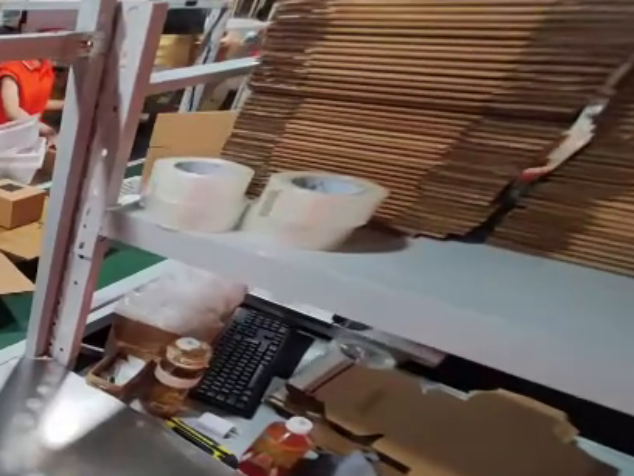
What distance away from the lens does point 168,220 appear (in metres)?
0.762

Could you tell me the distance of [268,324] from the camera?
4.887ft

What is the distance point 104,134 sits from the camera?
2.344 ft

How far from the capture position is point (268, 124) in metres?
0.872

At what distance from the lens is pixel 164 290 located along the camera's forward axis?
1125 mm

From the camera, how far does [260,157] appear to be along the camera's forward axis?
89.5 centimetres

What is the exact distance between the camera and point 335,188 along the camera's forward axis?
2.690ft

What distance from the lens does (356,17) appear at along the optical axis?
0.789m
